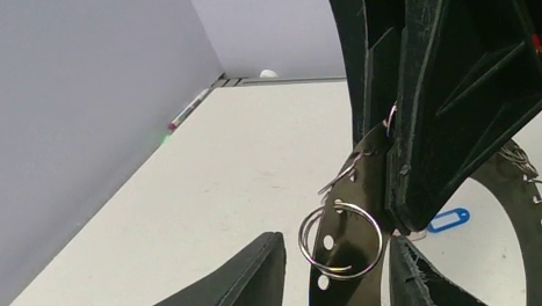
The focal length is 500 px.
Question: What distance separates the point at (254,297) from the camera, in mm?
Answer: That's 105 mm.

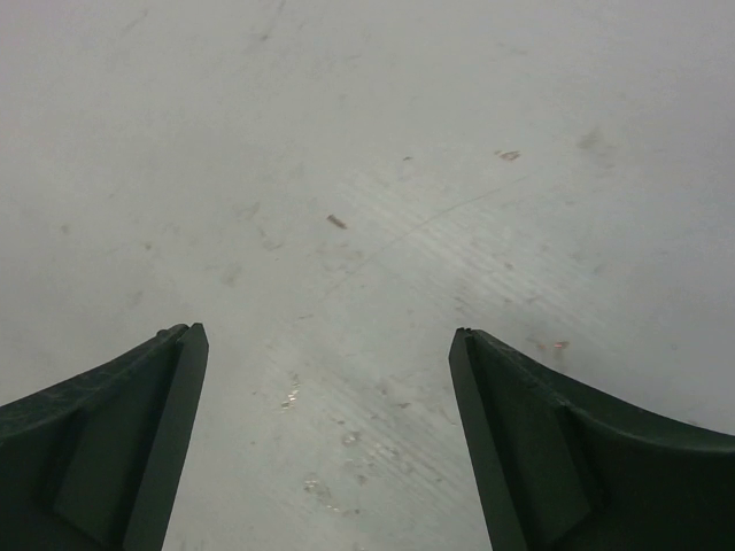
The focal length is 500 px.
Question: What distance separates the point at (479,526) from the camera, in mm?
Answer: That's 232 mm.

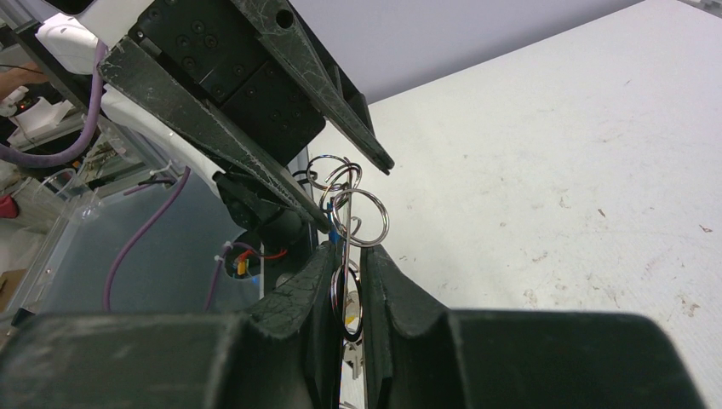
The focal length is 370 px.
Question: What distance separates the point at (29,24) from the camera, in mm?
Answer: That's 393 mm.

